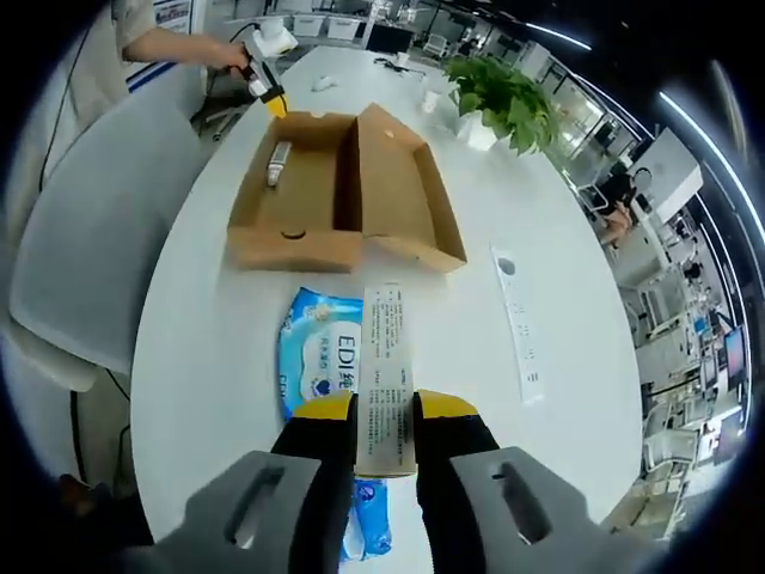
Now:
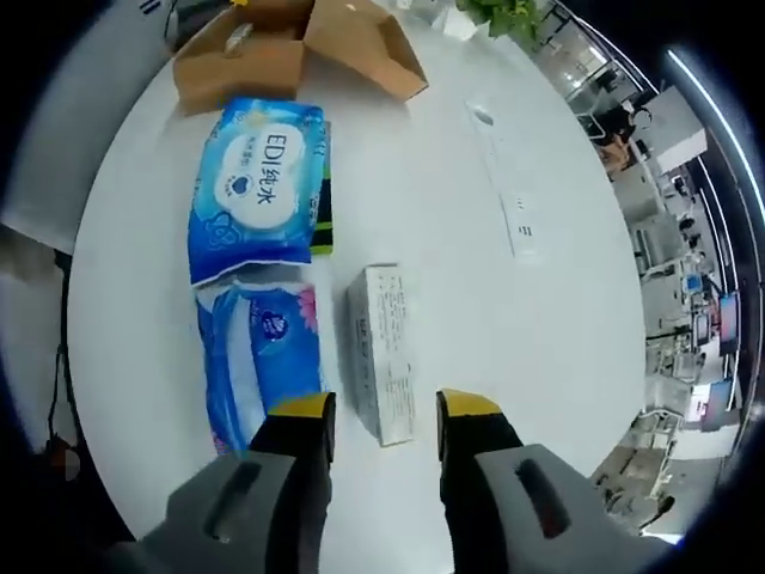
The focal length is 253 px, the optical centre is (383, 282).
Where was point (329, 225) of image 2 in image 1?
hidden
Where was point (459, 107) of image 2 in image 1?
[486, 258]
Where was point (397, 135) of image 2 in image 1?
[437, 311]
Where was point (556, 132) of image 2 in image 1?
[567, 246]
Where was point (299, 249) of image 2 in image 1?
hidden
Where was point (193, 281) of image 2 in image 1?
hidden
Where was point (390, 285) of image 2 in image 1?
hidden
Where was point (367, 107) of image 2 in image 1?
[411, 278]
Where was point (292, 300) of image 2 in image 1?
hidden
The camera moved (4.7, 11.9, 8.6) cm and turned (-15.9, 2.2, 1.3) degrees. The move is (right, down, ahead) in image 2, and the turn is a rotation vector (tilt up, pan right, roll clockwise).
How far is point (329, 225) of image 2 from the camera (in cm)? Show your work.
In image 1: hidden, so can't triangulate
Depth by eye ≈ 21.7 cm
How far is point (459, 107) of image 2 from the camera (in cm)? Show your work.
In image 1: (486, 258)
Lens distortion: too large to triangulate
Depth by eye ≈ 32.4 cm
